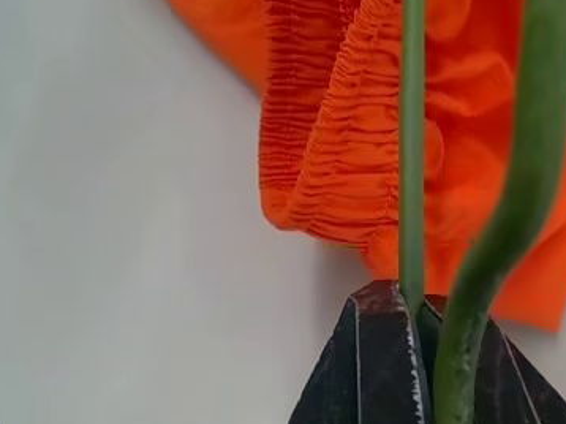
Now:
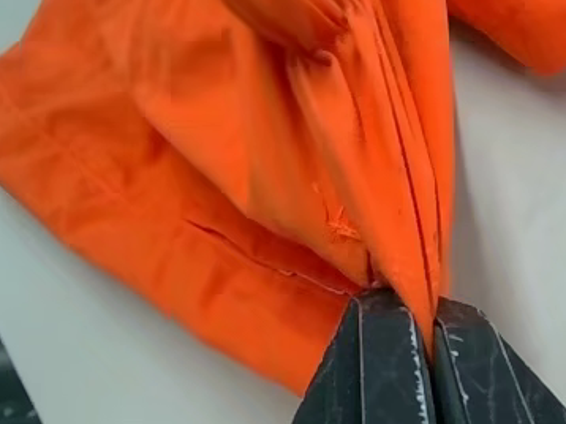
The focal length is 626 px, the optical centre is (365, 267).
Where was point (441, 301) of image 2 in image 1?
on the gripper
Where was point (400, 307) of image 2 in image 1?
on the gripper
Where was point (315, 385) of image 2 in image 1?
on the gripper
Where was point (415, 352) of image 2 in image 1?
on the gripper
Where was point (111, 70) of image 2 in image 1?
hidden
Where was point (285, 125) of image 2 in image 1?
out of view
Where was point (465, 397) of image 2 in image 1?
on the gripper
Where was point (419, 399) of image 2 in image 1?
on the gripper
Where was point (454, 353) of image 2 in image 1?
on the gripper
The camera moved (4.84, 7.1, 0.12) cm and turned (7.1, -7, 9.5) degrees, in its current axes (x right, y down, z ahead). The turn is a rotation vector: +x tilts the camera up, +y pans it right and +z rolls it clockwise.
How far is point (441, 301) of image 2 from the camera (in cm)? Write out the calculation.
In image 1: it moves with the camera, so can't triangulate
Depth by eye ~ 8.6 cm
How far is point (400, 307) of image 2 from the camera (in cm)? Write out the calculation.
In image 1: it moves with the camera, so can't triangulate
Depth by eye ~ 8.0 cm
